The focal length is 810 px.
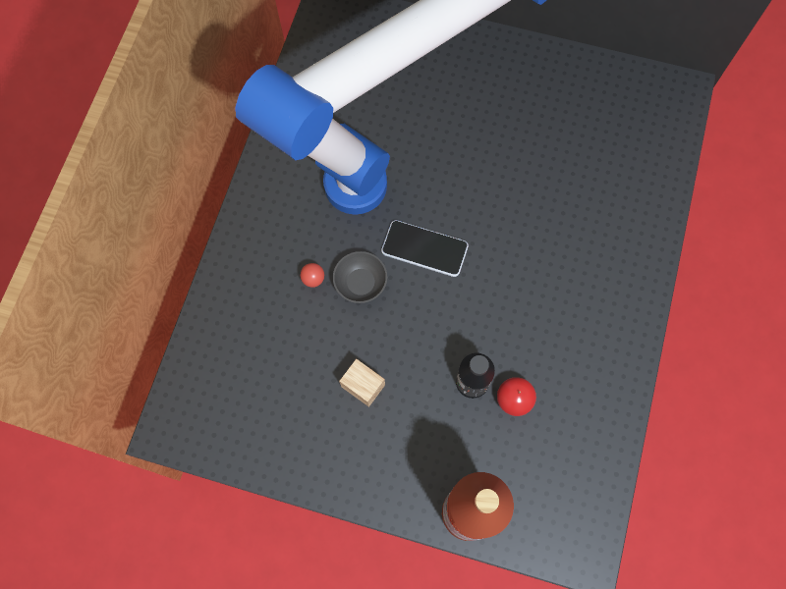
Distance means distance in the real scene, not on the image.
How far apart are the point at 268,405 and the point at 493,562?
1.491ft

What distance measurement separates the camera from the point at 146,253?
1488 mm

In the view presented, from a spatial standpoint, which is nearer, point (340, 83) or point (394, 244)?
point (340, 83)

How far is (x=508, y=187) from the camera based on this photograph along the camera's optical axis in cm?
151.6

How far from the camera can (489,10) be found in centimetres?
118.8

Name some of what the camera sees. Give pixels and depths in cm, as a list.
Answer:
- phone (424, 248): 147.1 cm
- bowl (360, 277): 146.0 cm

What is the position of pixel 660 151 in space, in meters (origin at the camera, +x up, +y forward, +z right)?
(0.270, 1.535, 0.506)

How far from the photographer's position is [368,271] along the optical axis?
1.464 metres

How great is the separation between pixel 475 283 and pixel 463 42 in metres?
0.505

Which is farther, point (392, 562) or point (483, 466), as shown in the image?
point (392, 562)

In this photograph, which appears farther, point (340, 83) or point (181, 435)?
point (181, 435)

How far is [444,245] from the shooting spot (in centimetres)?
147.3

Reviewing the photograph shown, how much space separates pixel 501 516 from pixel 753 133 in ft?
5.712

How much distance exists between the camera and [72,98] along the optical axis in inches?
95.22

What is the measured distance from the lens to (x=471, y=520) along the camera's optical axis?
1.081m

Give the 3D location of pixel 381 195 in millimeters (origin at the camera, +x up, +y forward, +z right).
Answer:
(181, 1485, -21)

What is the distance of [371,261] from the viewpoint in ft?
4.774

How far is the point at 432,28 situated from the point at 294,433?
692mm
